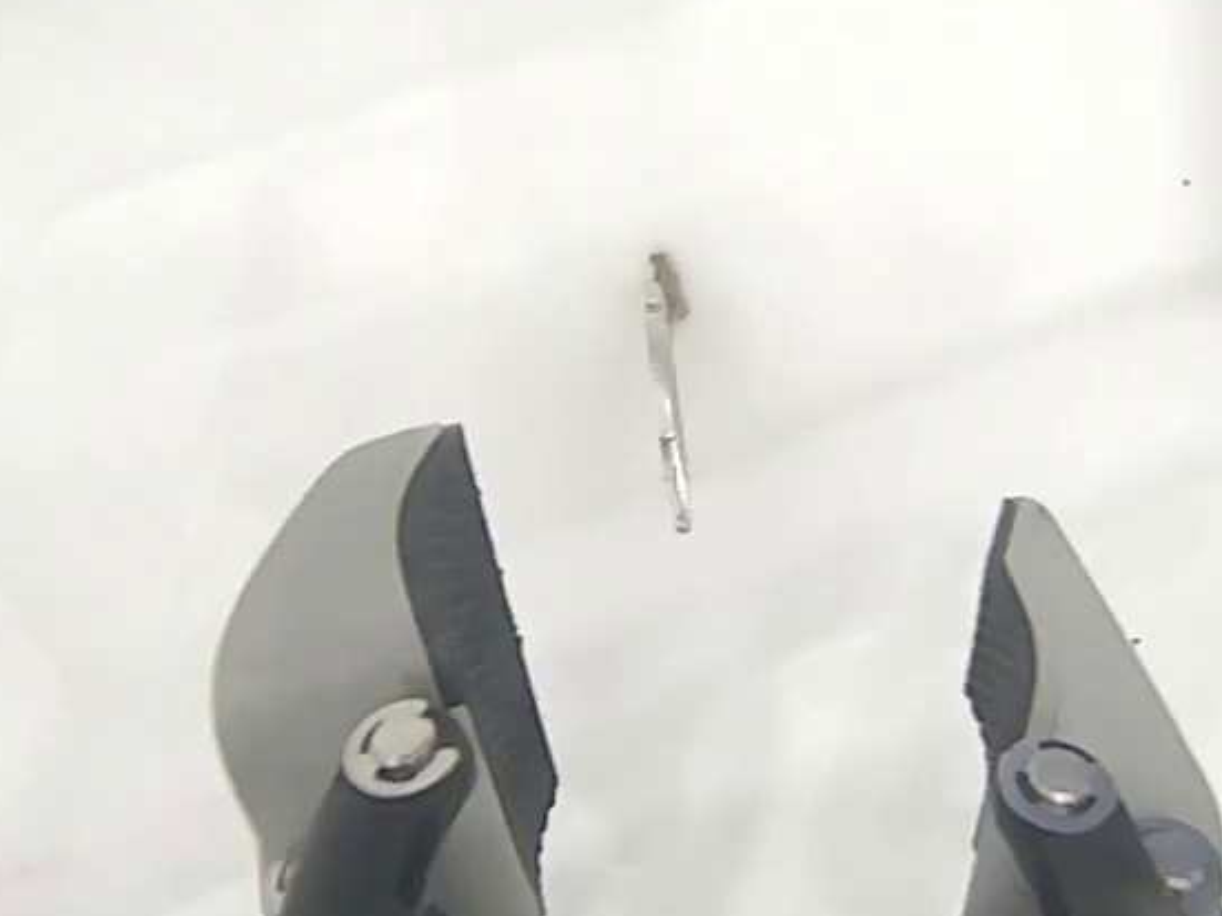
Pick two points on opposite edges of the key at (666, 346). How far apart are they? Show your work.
Actual size ≈ 4.9 cm
Edges: (664, 251), (670, 511)
Apparent size = √((670 - 664)² + (511 - 251)²) = 260 px
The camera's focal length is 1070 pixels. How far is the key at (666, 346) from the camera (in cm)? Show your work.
Depth = focal length · actual size / apparent size = 1070 · 4.9 / 260 = 20.2 cm
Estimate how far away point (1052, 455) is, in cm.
22.7
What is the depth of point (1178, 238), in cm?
21.2
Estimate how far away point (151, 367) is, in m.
0.166
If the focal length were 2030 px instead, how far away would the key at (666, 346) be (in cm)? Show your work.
Depth = focal length · actual size / apparent size = 2030 · 4.9 / 260 = 38.3 cm
